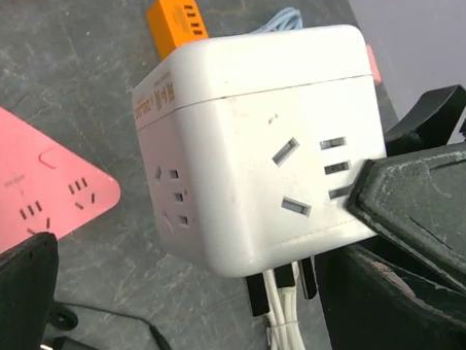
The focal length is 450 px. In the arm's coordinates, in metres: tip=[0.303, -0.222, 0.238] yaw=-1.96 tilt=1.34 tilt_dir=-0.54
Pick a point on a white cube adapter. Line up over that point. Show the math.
White cube adapter: pixel (260, 133)
Going straight down, the gripper lands at: (184, 242)
Offset right in the image ≈ -0.012 m, after correcting for the viewing angle (in raw pixels, the point is right of the landing spot)
Offset up in the image ≈ 0.011 m
Image right, in the arm's axes = (cos(yaw), sin(yaw)) = (cos(-1.96), sin(-1.96)) = (-0.379, -0.925)
Image up, in the arm's axes = (-sin(yaw), cos(yaw)) = (0.925, -0.379)
Move = offset right × image right + offset up × image up = -0.012 × (-0.379, -0.925) + 0.011 × (0.925, -0.379) = (0.015, 0.007) m
Target = tip + move = (0.303, -0.222) + (0.015, 0.007) = (0.318, -0.215) m
Length of the move = √(0.015² + 0.007²) = 0.017 m
Lined up before moving (within 0.02 m)? 0.017 < 0.02, so yes
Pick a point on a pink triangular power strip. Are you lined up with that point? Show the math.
Pink triangular power strip: pixel (21, 189)
Going straight down, the gripper lands at: (184, 242)
Offset right in the image ≈ -0.021 m
Offset up in the image ≈ 0.083 m
Image right, in the arm's axes = (cos(yaw), sin(yaw)) = (cos(-1.96), sin(-1.96)) = (-0.379, -0.925)
Image up, in the arm's axes = (-sin(yaw), cos(yaw)) = (0.925, -0.379)
Move = offset right × image right + offset up × image up = -0.021 × (-0.379, -0.925) + 0.083 × (0.925, -0.379) = (0.085, -0.012) m
Target = tip + move = (0.303, -0.222) + (0.085, -0.012) = (0.388, -0.234) m
Length of the move = √(0.085² + (-0.012)²) = 0.086 m
Lined up (within 0.02 m)? 0.086 ≥ 0.02, so no
